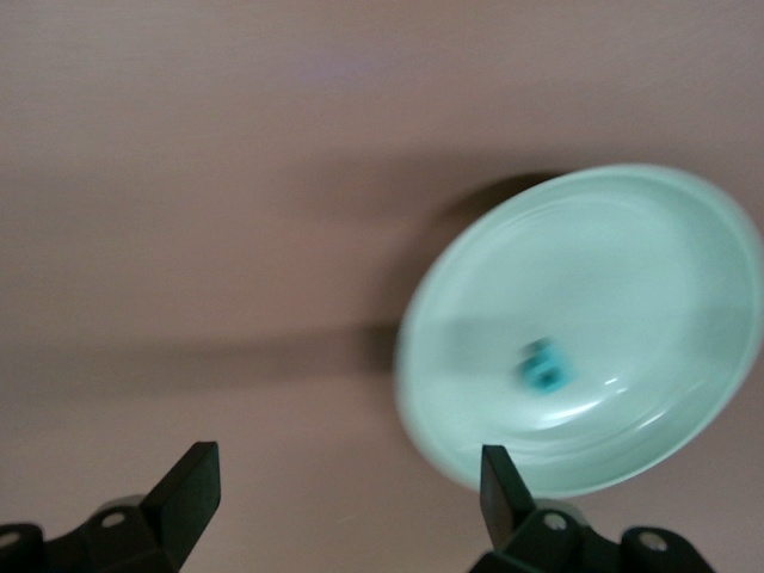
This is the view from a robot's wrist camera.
The camera is separated from the mint-green plate located at column 627, row 265 by 25 centimetres.
For the fingers to point right at the mint-green plate located at column 627, row 265, the wrist-cam view says move up.
Laterally, the mint-green plate located at column 627, row 265 lies away from the gripper tips by 14 centimetres to the right.
